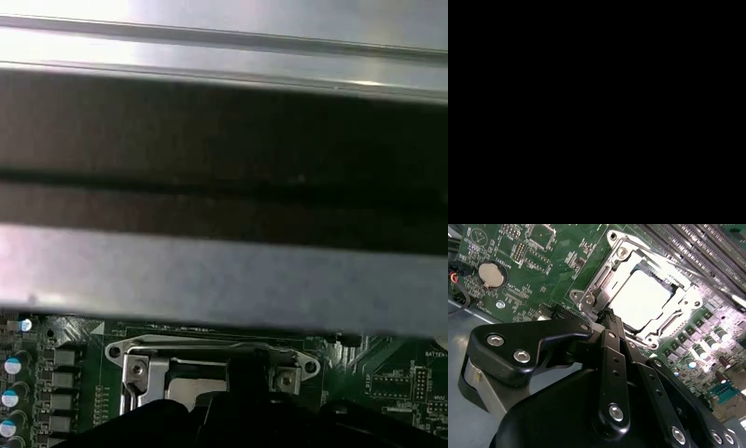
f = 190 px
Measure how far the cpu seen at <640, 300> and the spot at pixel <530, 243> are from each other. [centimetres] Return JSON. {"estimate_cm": 9.9}
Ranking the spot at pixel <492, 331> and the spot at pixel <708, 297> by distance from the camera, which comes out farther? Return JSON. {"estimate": "spot at pixel <708, 297>"}
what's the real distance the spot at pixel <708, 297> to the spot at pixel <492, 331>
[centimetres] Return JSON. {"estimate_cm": 17.0}
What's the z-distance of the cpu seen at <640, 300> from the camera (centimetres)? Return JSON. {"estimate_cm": 15.7}
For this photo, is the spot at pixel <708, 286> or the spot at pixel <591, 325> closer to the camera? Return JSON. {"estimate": "spot at pixel <591, 325>"}
